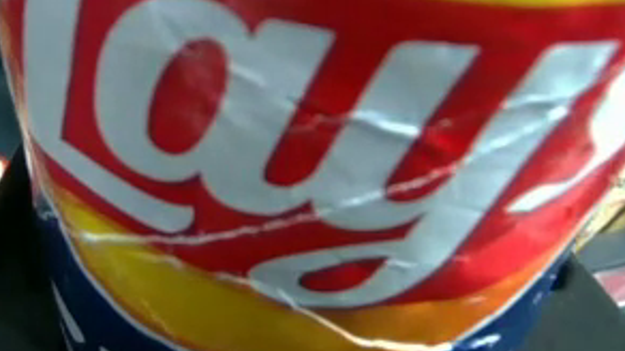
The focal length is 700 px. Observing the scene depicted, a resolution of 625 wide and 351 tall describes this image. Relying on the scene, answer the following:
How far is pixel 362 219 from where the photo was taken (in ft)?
0.189

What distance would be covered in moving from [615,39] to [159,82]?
31 mm

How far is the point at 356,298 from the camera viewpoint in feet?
0.208

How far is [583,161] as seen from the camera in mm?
59

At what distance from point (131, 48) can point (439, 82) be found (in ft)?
0.071

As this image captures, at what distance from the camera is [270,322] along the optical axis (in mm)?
65

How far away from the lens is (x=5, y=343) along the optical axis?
7.5 cm

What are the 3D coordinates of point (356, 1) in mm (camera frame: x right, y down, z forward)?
(3, -11, 46)

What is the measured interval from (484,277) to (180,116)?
30 mm

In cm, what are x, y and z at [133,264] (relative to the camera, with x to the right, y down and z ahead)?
(-1.6, 0.8, 6.2)

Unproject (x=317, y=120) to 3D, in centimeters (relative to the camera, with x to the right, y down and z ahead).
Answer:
(0.0, -0.4, 5.2)

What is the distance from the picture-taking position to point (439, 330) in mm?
69

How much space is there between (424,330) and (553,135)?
0.022 meters

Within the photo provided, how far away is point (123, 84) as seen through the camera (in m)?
0.051

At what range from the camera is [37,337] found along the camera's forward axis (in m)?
0.077

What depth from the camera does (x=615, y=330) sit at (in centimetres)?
9.0
